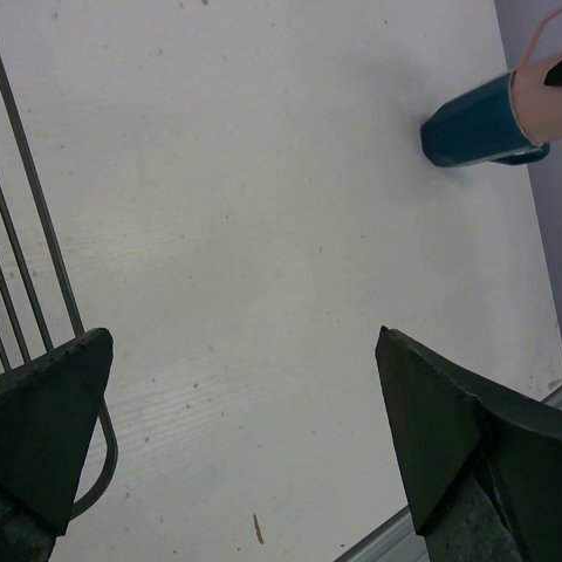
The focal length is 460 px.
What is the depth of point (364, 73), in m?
0.487
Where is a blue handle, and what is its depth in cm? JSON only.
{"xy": [536, 155], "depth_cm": 50.8}
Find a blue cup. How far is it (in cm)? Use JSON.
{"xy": [474, 129], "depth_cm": 47.5}
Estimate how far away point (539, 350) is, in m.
0.654
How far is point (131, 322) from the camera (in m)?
0.313
